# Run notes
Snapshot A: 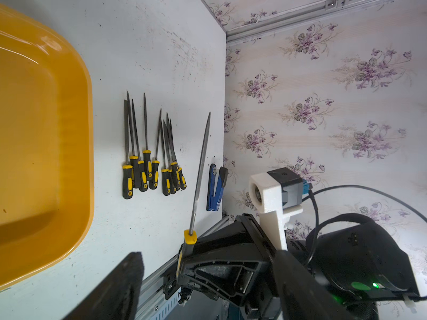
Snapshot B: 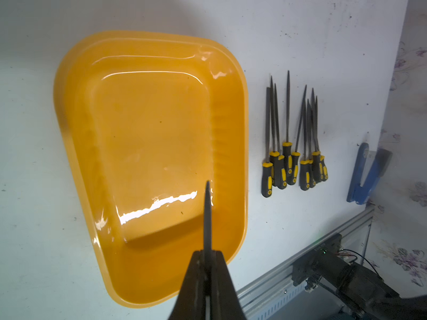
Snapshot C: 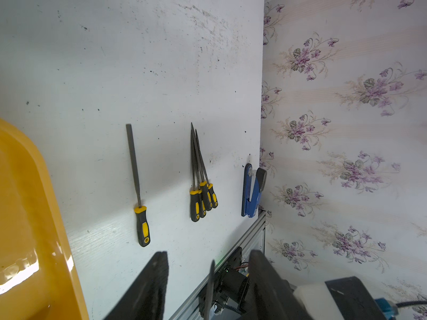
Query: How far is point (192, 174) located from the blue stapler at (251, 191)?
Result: 265mm.
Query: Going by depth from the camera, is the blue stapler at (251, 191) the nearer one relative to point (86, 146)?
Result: No.
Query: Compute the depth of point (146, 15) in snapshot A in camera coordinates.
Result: 376mm.
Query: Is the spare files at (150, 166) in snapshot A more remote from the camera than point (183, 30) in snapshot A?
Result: No.
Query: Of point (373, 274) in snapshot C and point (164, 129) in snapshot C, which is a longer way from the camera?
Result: Point (373, 274) in snapshot C.
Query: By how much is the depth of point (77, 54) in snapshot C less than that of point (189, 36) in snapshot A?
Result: 316mm.
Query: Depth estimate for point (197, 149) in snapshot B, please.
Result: 247mm.
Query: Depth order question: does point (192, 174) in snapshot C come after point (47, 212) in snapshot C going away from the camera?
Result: Yes.
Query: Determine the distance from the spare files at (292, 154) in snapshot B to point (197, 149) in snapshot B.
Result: 200mm.
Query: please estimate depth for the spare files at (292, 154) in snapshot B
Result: 347mm.
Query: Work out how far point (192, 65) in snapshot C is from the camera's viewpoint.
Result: 335mm.
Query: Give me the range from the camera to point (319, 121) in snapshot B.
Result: 377mm.
